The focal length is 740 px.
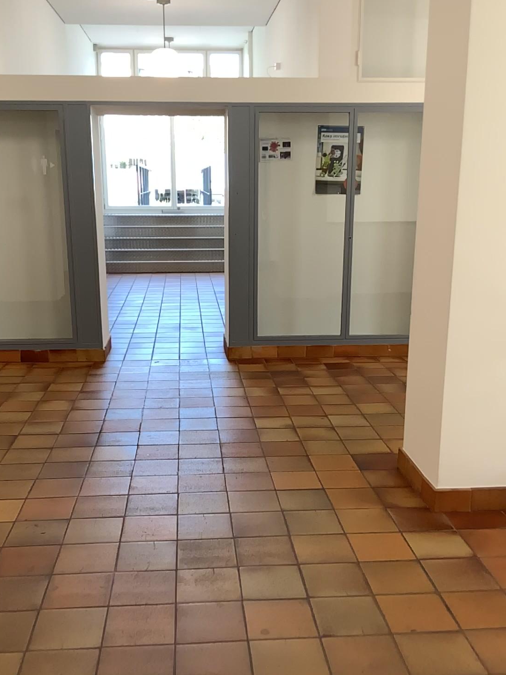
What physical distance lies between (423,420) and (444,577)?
0.96 meters

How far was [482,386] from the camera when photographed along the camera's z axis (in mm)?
3455

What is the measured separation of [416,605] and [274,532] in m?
0.77

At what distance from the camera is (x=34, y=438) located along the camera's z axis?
14.4 ft

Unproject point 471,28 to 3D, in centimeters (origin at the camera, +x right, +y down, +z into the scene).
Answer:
(90, -127, 310)

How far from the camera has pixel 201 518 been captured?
3.42m

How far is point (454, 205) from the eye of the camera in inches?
129

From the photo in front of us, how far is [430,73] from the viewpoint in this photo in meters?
3.42

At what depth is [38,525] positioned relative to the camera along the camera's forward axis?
10.9 feet

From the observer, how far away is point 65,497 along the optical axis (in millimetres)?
3605

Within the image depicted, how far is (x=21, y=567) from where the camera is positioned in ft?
9.72

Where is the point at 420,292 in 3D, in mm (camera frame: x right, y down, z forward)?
(807, -216, 3587)

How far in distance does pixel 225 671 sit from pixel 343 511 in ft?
4.22

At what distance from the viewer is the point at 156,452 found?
4.20m

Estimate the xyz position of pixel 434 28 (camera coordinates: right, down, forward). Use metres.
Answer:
(0.82, -1.40, 3.41)

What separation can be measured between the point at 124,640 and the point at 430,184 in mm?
2304
